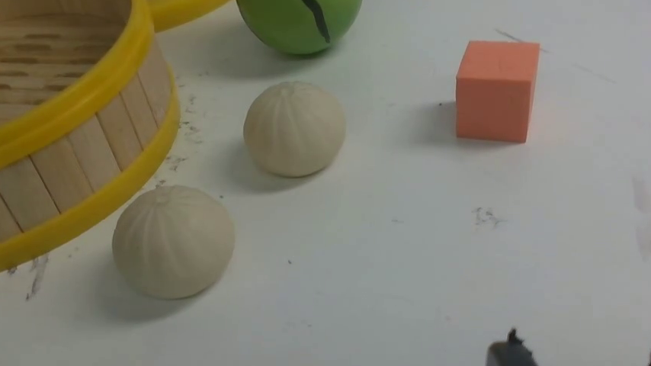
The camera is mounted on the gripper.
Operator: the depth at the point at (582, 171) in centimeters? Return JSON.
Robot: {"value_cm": 31.2}
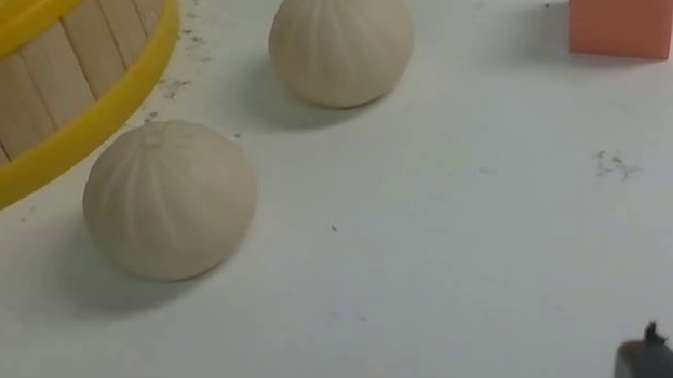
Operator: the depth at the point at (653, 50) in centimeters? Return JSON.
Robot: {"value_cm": 32.6}
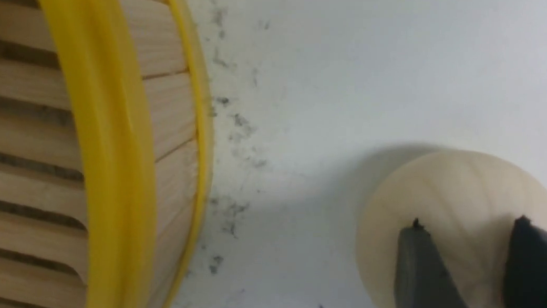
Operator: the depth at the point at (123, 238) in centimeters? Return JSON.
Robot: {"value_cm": 9.1}
